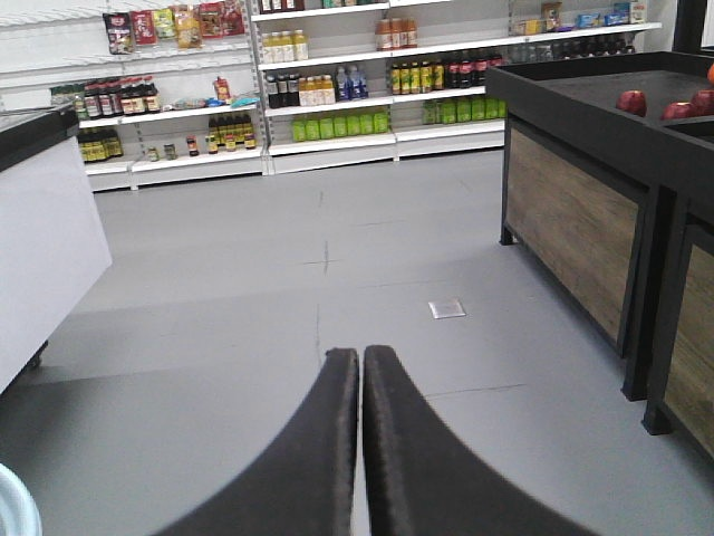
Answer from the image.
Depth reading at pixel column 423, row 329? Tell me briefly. Pixel column 423, row 329 sits about 1.93 m away.
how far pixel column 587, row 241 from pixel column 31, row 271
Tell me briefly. Just about 1.52 m.
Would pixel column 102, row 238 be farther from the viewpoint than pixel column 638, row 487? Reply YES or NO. YES.
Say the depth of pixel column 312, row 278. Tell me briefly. Approximately 2.40 m.
